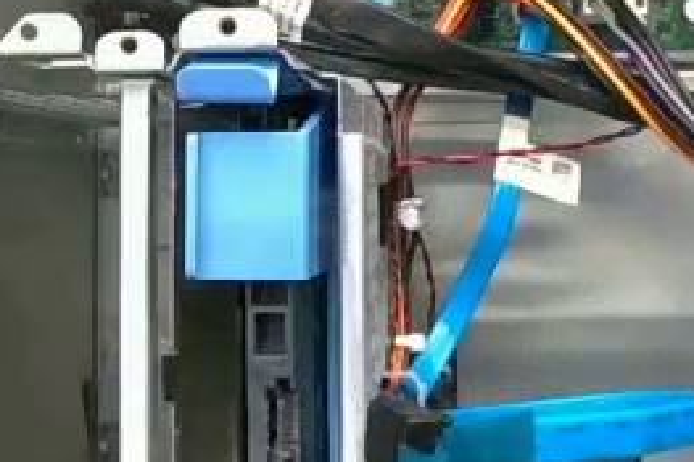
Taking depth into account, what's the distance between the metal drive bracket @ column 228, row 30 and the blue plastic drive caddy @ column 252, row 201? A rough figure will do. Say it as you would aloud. three centimetres
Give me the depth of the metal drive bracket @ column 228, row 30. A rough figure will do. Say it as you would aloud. nineteen centimetres
